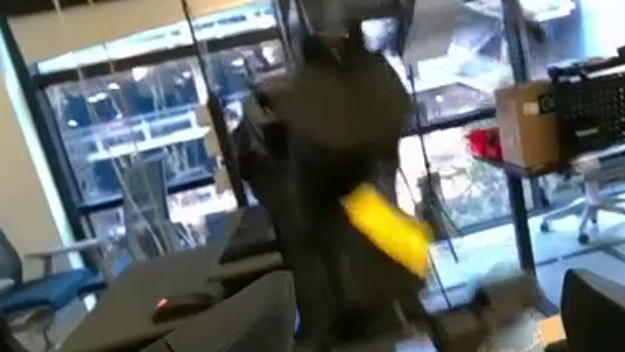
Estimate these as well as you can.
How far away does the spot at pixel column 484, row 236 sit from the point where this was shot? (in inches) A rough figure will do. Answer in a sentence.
The distance between the lens and the spot at pixel column 484, row 236 is 143 in.
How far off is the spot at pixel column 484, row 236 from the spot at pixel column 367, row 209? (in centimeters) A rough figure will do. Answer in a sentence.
The straight-line distance between the spot at pixel column 367, row 209 and the spot at pixel column 484, row 236 is 357 cm.
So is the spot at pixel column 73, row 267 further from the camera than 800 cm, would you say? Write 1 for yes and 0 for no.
0
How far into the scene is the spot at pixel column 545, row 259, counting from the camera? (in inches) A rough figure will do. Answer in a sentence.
From the lens, the spot at pixel column 545, row 259 is about 125 in away.
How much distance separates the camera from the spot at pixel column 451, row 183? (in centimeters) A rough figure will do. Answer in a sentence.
In this image, the depth of the spot at pixel column 451, row 183 is roughly 365 cm.
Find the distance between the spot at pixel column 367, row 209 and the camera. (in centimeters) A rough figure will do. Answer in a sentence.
The depth of the spot at pixel column 367, row 209 is 28 cm.
